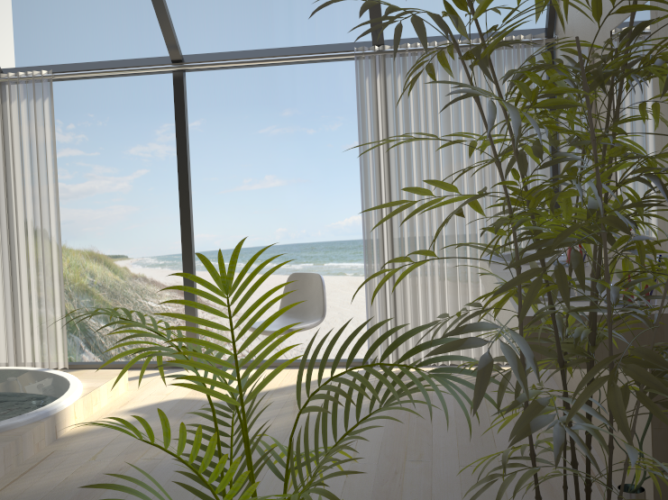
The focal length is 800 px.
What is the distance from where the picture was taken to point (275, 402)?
461cm

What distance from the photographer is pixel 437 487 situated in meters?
3.27

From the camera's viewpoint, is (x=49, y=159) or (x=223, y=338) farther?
(x=49, y=159)

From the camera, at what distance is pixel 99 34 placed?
14648 mm

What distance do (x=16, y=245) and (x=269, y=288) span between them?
10321 millimetres

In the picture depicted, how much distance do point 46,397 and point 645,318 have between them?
4.17 metres

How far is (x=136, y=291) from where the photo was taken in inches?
600

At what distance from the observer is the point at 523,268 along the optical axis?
3.98 metres

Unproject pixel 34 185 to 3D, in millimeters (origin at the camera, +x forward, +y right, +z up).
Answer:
(5441, -2072, 449)

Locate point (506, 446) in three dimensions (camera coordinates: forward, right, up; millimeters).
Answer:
(3725, 783, -893)

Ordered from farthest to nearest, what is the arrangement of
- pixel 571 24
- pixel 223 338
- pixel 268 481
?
pixel 571 24 → pixel 268 481 → pixel 223 338

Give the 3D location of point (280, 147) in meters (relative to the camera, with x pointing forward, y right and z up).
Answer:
(15.57, -1.05, 2.02)

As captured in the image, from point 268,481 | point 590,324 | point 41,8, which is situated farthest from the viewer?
point 41,8

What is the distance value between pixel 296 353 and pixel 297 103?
16.2ft

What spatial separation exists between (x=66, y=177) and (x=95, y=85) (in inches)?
71.2

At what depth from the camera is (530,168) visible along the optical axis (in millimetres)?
5063

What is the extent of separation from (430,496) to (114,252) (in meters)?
12.7

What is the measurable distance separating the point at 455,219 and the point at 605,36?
1769 mm

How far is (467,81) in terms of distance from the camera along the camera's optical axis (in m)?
5.03

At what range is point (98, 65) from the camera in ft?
17.8

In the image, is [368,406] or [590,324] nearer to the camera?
[590,324]

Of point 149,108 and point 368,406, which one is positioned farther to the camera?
point 149,108

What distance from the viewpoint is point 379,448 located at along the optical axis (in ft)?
12.3
